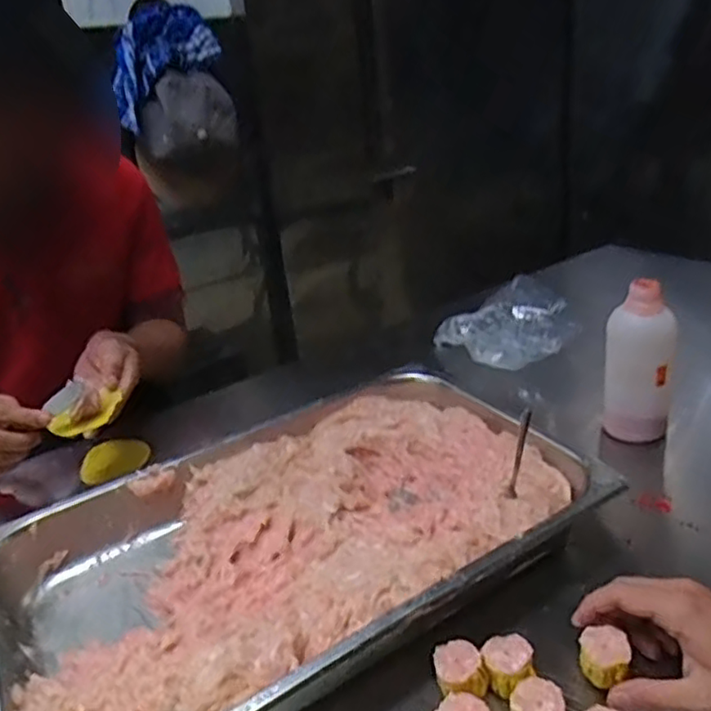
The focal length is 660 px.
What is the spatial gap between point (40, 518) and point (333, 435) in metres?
0.309

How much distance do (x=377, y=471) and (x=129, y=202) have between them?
22.08 inches

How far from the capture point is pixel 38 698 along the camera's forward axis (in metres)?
0.478

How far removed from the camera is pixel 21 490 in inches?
34.75

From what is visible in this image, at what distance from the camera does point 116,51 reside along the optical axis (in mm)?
1156

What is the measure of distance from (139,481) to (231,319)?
1.046 m

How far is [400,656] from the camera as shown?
1.704ft

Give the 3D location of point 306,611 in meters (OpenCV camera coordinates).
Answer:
(-0.039, 0.206, 0.525)

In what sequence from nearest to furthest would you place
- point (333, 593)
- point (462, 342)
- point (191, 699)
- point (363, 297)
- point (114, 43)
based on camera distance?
point (191, 699), point (333, 593), point (462, 342), point (114, 43), point (363, 297)

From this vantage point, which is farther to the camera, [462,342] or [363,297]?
[363,297]

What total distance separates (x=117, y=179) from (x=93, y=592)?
23.47 inches

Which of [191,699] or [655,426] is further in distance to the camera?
[655,426]

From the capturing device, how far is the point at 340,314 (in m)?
1.918

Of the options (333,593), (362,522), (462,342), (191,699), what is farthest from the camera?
(462,342)

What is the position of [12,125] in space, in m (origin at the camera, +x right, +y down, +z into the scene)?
(-0.456, -0.306, 0.888)

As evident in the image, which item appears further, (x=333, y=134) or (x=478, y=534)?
(x=333, y=134)

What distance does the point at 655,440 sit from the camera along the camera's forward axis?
75.7 centimetres

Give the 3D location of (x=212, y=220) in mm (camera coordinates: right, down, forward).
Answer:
(-315, -296, 1453)

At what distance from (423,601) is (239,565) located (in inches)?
7.85

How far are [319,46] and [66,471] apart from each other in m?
1.240

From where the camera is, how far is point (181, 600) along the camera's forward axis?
22.72 inches

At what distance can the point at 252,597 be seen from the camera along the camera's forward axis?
0.572 m

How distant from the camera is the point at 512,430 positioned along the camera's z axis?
0.702 metres
